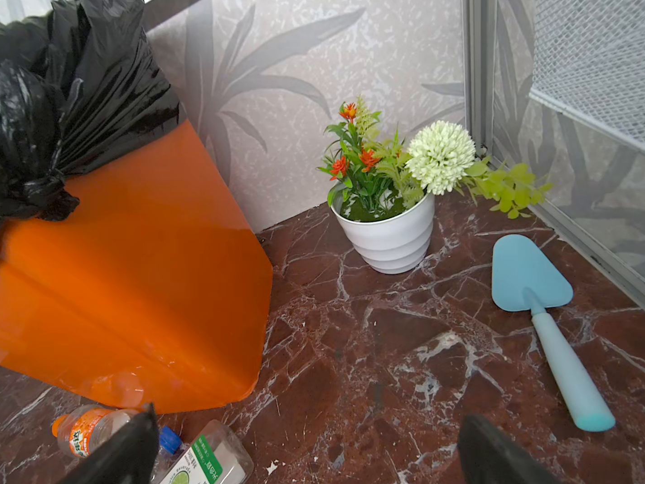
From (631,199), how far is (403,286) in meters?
0.257

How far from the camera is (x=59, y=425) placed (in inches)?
15.52

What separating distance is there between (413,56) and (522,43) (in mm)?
145

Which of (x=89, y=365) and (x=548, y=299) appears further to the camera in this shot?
(x=548, y=299)

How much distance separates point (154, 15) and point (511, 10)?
0.476m

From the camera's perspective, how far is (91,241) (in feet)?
0.687

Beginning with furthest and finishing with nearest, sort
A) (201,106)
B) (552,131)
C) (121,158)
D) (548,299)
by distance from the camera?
(201,106)
(552,131)
(548,299)
(121,158)

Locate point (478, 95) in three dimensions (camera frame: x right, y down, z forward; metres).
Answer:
(0.256, -0.225, 0.531)

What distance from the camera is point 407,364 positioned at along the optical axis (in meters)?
0.352

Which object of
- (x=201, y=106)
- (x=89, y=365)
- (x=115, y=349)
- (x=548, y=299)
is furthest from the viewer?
(x=201, y=106)

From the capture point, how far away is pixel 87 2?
8.67 inches

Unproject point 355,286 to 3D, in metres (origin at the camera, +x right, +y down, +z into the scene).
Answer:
(0.045, 0.061, 0.448)

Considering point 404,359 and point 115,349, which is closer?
point 115,349

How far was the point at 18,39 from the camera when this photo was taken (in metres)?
0.173

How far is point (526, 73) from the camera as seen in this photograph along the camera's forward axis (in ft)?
1.462

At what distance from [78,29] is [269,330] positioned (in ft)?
1.206

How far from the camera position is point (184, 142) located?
0.342 metres

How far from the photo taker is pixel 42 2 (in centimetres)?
37.9

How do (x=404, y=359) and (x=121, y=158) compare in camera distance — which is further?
(x=404, y=359)

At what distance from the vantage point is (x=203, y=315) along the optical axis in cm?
31.7

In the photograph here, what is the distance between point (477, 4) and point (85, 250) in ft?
1.807

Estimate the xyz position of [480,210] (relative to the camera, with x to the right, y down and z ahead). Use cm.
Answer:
(22.7, -4.2, 46.2)

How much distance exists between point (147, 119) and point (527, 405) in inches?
17.13
